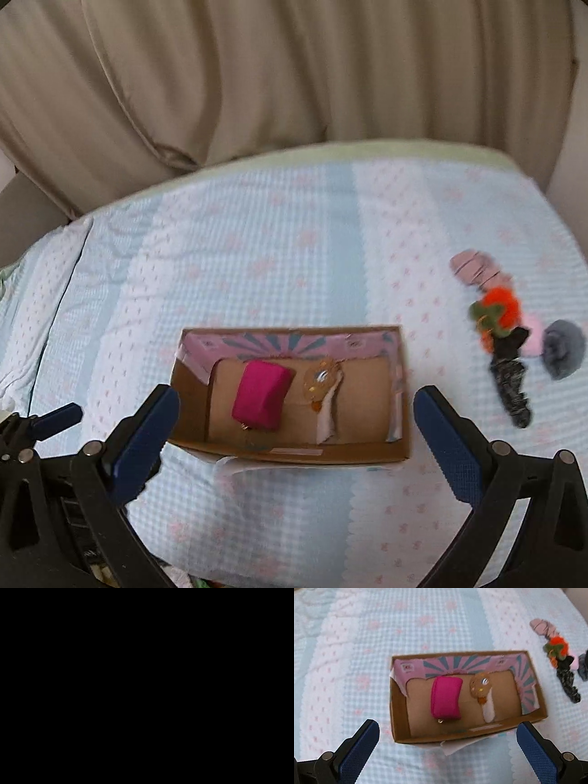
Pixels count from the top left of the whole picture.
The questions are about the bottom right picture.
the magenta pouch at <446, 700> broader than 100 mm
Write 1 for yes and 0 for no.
0

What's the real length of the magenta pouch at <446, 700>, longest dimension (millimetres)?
Judging from the image, the magenta pouch at <446, 700> is about 103 mm long.

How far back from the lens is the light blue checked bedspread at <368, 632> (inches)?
The depth of the light blue checked bedspread at <368, 632> is 18.6 in.

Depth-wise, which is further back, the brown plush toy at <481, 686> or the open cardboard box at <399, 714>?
Of the brown plush toy at <481, 686> and the open cardboard box at <399, 714>, the one sitting further away is the brown plush toy.

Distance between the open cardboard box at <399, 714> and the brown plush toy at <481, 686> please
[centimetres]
The segment joining the open cardboard box at <399, 714> and the brown plush toy at <481, 686> has a length of 20.2 cm.

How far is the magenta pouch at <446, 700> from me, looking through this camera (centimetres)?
Looking through the camera, the magenta pouch at <446, 700> is about 36.5 cm away.

